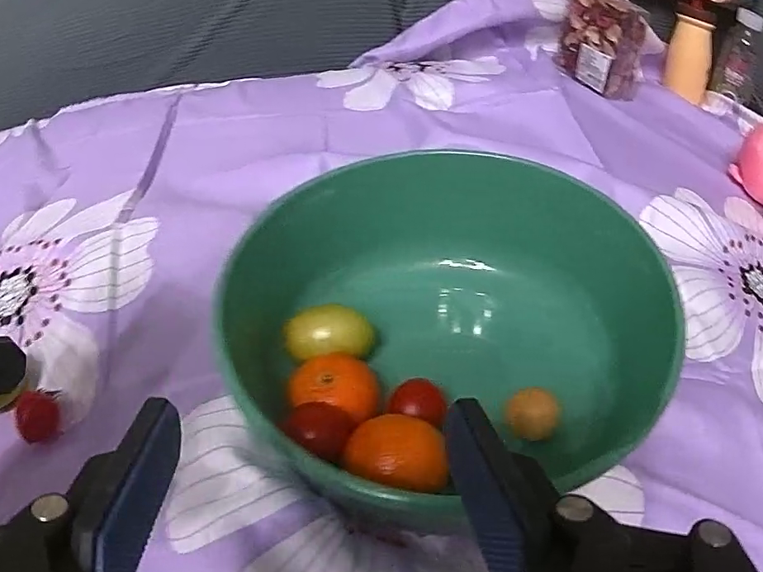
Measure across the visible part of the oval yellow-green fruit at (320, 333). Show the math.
Physical size ~ 4.6 cm
Endpoints: (283, 336), (374, 329)
Size in pixels = sqrt((374 - 283)**2 + (336 - 329)**2) = 91 px
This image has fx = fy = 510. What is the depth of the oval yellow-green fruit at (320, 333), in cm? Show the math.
Depth = focal length * physical size / size in pixels = 510 * 4.6 / 91 = 25.8 cm
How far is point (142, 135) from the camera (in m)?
0.499
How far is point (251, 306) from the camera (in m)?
0.238
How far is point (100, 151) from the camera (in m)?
0.492
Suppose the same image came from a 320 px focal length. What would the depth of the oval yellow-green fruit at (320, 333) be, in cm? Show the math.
Depth = focal length * physical size / size in pixels = 320 * 4.6 / 91 = 16.2 cm
